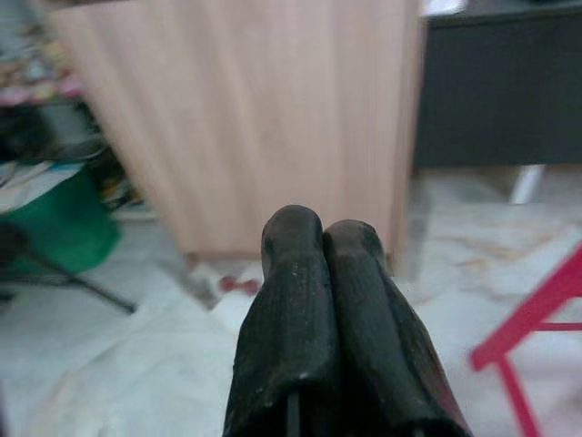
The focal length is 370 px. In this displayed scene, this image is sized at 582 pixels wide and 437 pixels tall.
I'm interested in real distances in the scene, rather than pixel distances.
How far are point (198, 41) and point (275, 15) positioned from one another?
0.436ft

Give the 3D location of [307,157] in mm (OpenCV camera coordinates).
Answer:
(27, -117, 708)

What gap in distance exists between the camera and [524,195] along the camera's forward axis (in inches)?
40.01

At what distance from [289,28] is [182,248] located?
632 millimetres

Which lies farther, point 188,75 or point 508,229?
point 508,229

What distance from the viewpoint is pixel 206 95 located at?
2.093 feet

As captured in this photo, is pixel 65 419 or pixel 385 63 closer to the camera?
pixel 385 63

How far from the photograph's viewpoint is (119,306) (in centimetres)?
90.9

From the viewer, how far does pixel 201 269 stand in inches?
40.71

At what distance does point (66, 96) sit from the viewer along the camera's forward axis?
962 millimetres

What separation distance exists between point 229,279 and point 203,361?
0.23 meters

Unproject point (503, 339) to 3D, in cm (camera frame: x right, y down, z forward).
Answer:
(36.7, 21.2, 63.4)

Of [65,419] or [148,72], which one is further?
[65,419]

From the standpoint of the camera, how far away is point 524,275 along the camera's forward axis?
0.88 m

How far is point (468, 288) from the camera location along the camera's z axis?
884 millimetres

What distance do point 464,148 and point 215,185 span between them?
575 millimetres

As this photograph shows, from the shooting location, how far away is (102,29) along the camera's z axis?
0.58 m

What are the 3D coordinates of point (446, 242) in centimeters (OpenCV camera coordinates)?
(41.4, 6.6, 98.7)

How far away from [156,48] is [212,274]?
1.994 feet

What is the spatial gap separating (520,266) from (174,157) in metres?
0.86

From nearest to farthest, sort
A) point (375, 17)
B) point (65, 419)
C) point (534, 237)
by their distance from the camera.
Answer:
point (375, 17)
point (65, 419)
point (534, 237)

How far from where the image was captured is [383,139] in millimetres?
659

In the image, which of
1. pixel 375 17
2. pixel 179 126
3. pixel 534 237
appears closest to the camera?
pixel 375 17
